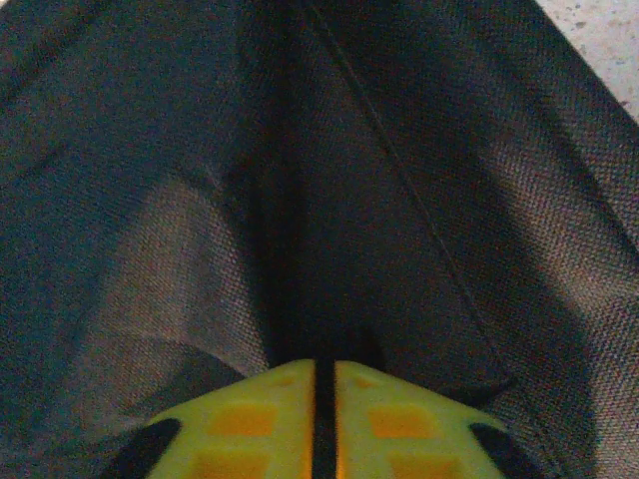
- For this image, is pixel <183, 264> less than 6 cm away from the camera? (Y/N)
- N
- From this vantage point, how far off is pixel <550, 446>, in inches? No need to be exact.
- Roughly 4 in.
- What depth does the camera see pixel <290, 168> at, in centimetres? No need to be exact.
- I'd say 12 cm.
